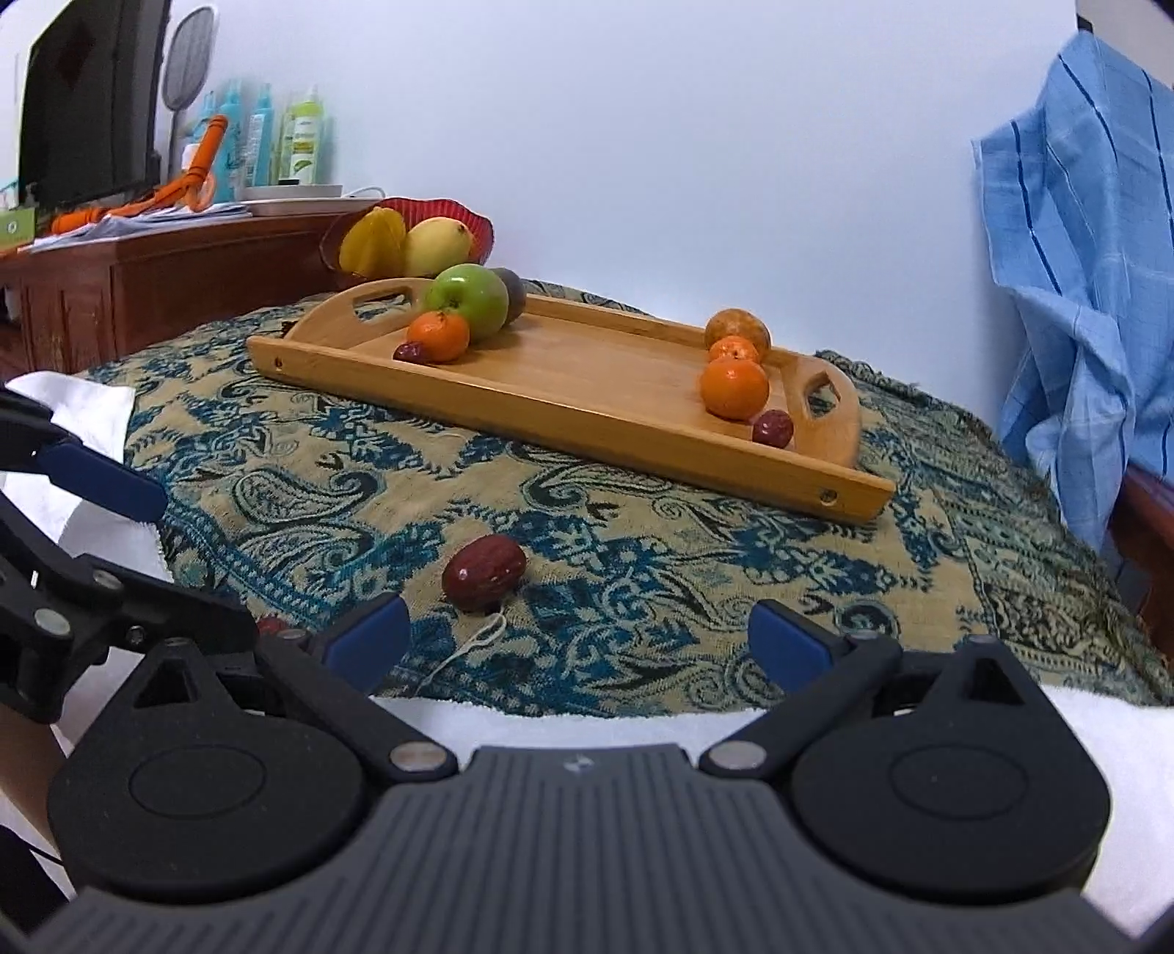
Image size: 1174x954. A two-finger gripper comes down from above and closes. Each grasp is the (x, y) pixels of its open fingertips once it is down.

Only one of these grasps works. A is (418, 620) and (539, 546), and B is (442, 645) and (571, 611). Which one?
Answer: A

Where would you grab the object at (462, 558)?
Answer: [[448, 553], [525, 616]]

